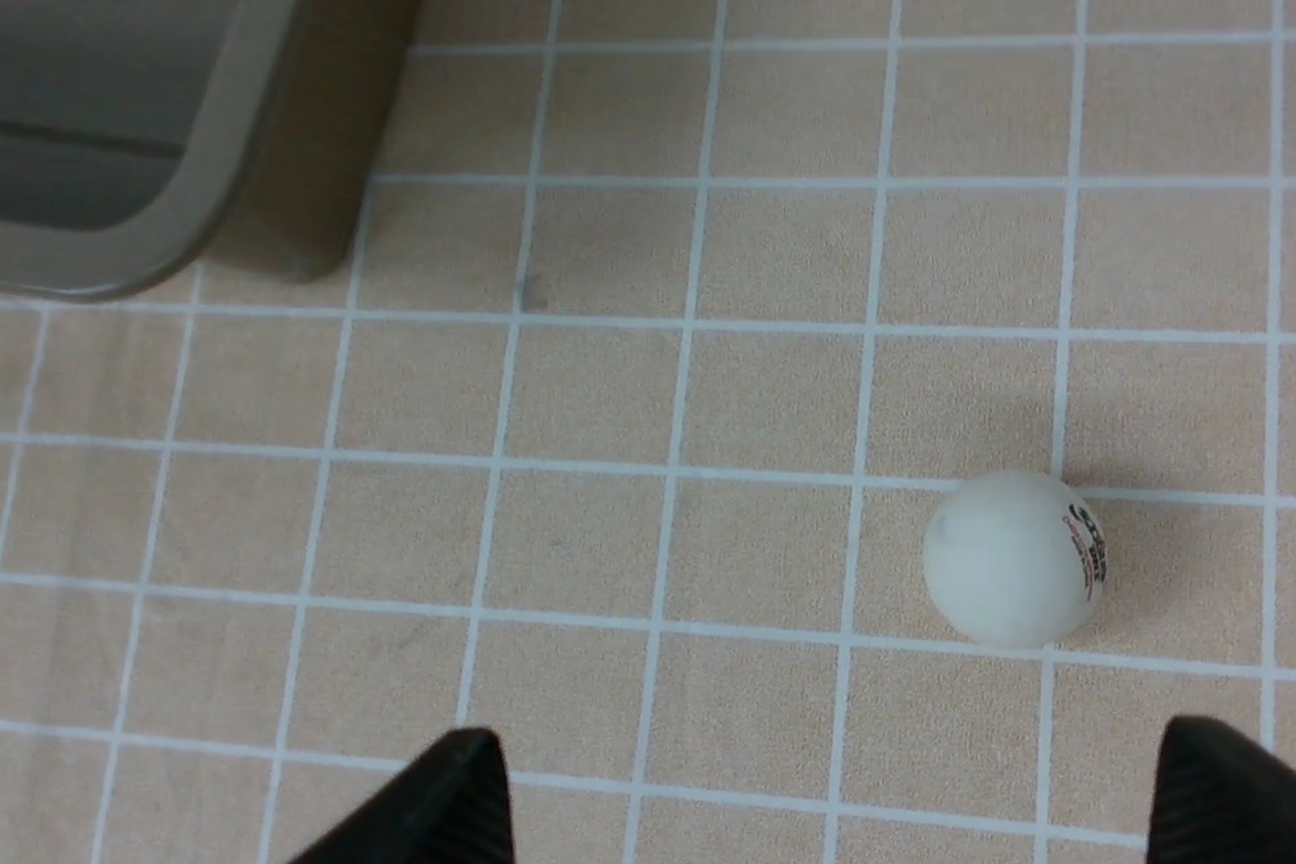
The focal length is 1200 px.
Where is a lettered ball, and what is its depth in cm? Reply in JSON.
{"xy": [1011, 559], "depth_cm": 24.8}
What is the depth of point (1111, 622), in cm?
27.8
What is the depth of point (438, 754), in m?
0.108
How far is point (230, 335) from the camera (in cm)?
33.3
